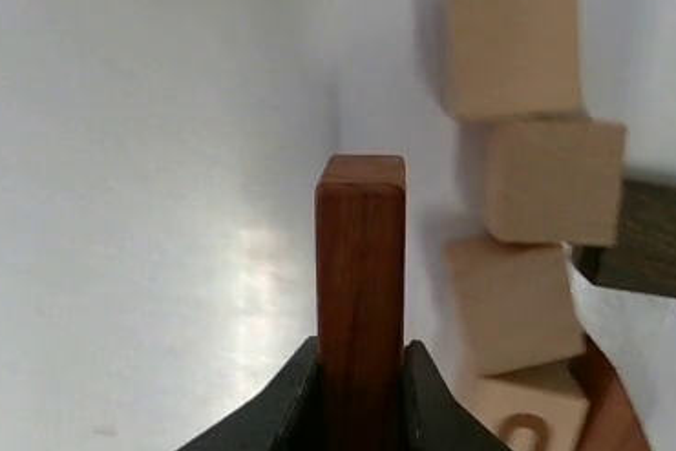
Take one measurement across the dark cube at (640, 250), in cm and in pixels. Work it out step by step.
True size ≈ 3.1 cm
Edges: (629, 291), (661, 179)
Size in pixels = √((661 - 629)² + (291 - 179)²) = 116 px
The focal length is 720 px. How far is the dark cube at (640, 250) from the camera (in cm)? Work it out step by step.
Distance = focal length · true size / size in pixels = 720 · 3.1 / 116 = 19.2 cm
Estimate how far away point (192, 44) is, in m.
0.19
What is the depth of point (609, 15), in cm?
18.9
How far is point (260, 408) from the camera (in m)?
0.10
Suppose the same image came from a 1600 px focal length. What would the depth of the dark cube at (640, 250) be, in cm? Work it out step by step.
Distance = focal length · true size / size in pixels = 1600 · 3.1 / 116 = 42.8 cm
